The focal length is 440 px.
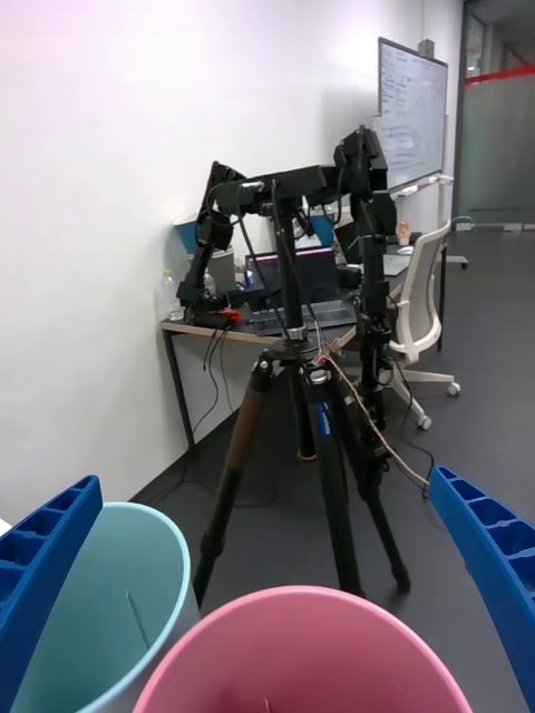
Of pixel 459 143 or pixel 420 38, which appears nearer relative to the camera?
pixel 420 38

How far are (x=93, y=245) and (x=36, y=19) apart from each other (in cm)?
65.6

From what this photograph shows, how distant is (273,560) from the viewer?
59.52 inches

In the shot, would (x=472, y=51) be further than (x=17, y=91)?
Yes

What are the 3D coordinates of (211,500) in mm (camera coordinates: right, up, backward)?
(-217, -587, -1826)

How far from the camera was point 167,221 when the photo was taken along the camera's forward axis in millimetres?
1805

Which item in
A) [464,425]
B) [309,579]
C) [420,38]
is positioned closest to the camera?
[309,579]

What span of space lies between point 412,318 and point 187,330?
105.4cm

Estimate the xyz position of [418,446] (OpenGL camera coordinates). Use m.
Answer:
(0.706, -0.391, -1.986)

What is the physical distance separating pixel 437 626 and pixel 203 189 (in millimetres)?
1845

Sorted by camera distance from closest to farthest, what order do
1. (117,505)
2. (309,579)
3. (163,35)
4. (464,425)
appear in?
(117,505) → (309,579) → (163,35) → (464,425)

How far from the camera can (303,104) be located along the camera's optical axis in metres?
2.521

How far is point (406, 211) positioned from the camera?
3573 mm

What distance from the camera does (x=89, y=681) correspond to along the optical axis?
0.396 meters

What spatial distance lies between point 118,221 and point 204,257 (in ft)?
3.132

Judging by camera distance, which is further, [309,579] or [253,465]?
[253,465]

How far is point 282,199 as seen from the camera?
2.124 feet

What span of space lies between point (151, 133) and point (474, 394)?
1983 millimetres

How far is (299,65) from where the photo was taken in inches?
95.48

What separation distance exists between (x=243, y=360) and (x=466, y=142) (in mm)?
5053

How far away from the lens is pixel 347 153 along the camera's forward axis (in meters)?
0.589

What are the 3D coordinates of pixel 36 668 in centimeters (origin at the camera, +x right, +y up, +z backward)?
(-18.7, -25.5, -35.7)

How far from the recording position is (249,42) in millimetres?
2052
